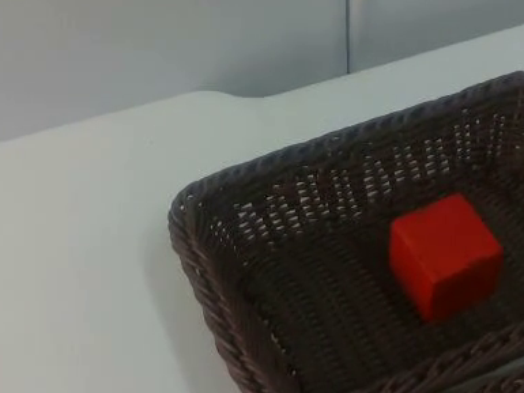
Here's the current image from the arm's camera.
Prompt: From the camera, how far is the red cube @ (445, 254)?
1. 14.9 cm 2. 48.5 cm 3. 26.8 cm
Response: 2

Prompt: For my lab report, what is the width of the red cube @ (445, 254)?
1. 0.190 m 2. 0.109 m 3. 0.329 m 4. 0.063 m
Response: 4

